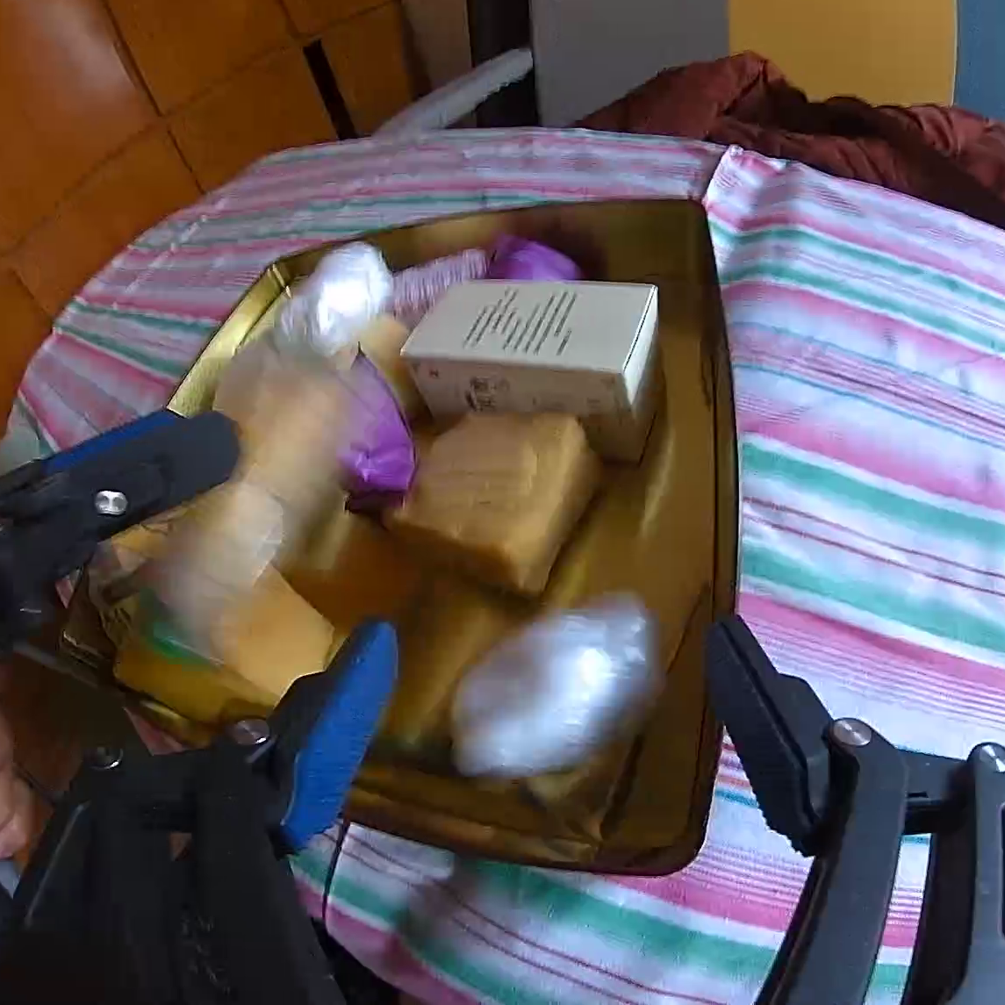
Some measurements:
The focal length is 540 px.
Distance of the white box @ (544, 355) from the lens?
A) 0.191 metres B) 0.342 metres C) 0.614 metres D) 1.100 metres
A)
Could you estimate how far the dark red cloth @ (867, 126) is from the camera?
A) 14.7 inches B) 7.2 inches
A)
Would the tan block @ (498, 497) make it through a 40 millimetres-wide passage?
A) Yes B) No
B)
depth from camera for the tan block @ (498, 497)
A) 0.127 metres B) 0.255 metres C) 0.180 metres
C)
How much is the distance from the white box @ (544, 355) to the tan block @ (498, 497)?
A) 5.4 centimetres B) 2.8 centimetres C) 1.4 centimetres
A)
